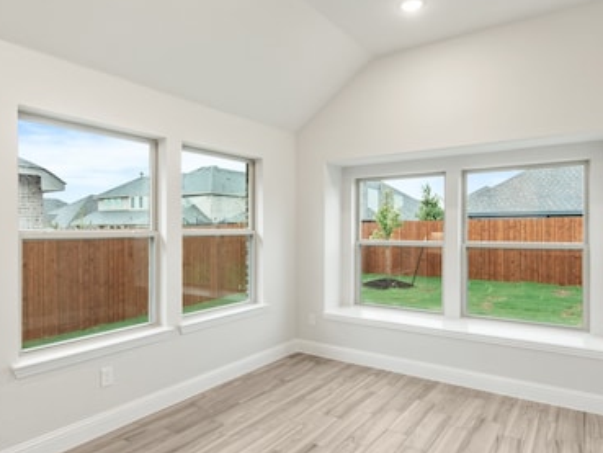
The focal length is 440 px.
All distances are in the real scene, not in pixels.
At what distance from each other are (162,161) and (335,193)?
79.2 inches

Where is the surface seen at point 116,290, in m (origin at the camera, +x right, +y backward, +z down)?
(-1.34, -3.11, 0.46)

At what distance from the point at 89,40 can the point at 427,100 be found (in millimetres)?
2711

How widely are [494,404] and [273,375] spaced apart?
184 cm

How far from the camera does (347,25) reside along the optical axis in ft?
11.7

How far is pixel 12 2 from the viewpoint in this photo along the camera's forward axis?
2204mm

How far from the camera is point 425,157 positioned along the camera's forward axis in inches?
166

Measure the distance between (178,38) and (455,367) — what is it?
3.40 m

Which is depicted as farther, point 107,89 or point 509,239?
point 509,239

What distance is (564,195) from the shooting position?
3.79m

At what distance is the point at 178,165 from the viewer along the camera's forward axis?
11.1 ft

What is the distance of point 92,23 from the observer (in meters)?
2.51

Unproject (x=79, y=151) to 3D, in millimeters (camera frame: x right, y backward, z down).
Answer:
(-1486, -2871, -502)

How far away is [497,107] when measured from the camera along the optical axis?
3.58 meters

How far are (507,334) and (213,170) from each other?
2890 mm

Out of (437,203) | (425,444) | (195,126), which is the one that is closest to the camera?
(425,444)

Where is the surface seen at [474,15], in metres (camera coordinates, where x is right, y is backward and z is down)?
(1.32, -3.40, -1.62)

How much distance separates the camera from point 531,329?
12.6 feet

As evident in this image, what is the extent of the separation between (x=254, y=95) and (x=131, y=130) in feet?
3.91

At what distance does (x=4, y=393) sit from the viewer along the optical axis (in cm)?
235

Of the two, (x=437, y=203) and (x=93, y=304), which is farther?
(x=437, y=203)

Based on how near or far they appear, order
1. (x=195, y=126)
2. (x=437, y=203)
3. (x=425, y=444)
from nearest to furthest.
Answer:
(x=425, y=444), (x=195, y=126), (x=437, y=203)
